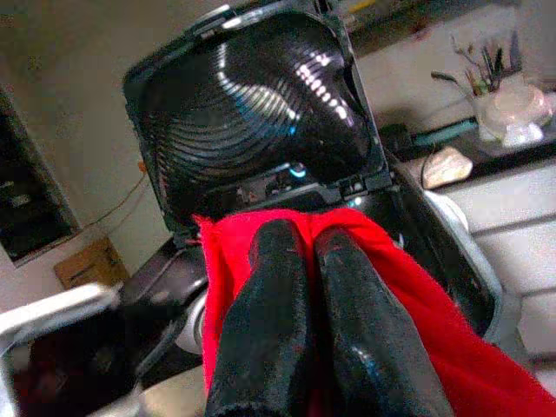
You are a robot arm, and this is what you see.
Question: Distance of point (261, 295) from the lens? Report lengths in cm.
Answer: 6.4

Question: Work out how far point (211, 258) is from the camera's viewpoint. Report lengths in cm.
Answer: 11.3

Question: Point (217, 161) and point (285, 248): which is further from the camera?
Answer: point (217, 161)

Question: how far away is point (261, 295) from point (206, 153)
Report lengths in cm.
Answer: 64.8

